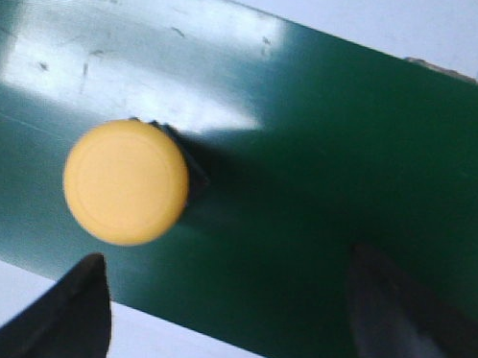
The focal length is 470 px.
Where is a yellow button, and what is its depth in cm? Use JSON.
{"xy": [126, 182], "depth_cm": 14.2}
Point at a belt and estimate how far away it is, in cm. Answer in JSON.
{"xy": [322, 179], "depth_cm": 21.4}
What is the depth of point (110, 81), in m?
0.216
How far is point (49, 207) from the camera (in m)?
0.217
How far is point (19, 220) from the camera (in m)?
0.218
